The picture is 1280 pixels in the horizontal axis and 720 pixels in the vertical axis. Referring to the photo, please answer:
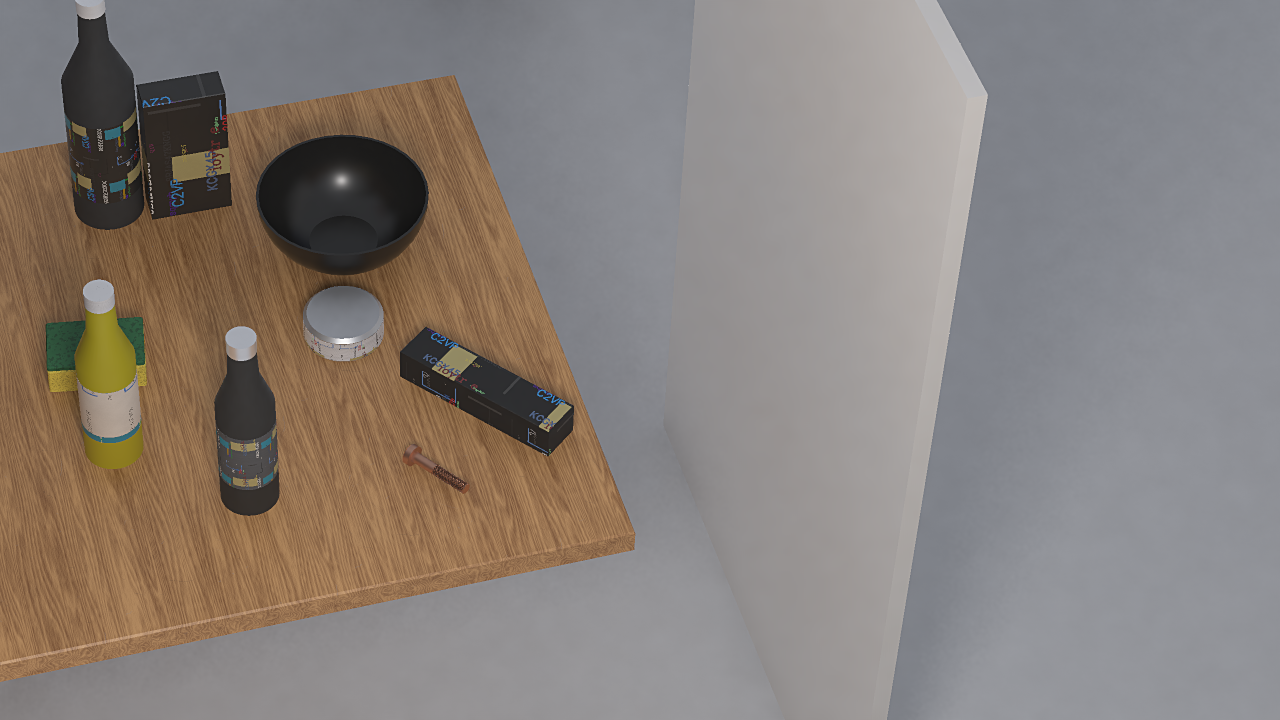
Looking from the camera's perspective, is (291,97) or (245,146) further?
(291,97)

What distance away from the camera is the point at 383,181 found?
12.349 feet

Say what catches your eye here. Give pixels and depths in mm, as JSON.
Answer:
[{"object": "bowl", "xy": [342, 203], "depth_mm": 3771}]

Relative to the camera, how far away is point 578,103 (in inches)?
194.17

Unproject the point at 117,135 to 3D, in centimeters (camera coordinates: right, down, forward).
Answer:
(-55.3, -23.8, 364.4)

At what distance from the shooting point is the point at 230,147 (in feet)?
12.58

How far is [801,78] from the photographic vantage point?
3633 millimetres

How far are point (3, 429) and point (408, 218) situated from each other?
50.2cm

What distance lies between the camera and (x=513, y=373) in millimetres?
3568

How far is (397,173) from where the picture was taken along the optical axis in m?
3.75

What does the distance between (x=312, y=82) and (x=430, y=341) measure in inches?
55.83

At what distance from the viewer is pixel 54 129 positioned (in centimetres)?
484.7

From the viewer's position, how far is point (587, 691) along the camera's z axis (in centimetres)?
421.5

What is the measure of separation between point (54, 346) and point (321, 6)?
1.57 m

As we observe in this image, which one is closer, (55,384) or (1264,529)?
(55,384)

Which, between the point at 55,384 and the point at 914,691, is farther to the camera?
the point at 914,691

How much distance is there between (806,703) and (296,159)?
3.001ft

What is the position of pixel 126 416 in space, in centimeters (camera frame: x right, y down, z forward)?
(-51.6, 5.7, 345.9)
